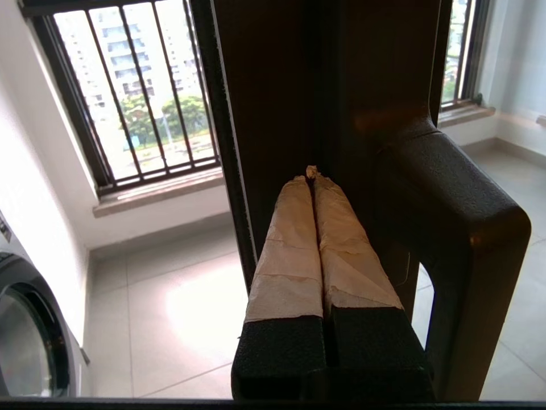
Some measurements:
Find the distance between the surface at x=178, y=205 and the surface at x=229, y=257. around 0.37 meters
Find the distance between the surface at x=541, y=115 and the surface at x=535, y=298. around 1.15 meters
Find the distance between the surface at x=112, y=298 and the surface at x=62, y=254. around 0.29 meters
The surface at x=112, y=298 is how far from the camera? around 1.56 meters
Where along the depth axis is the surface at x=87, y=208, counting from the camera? around 1.68 meters
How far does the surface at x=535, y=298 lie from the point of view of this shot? around 1.33 meters
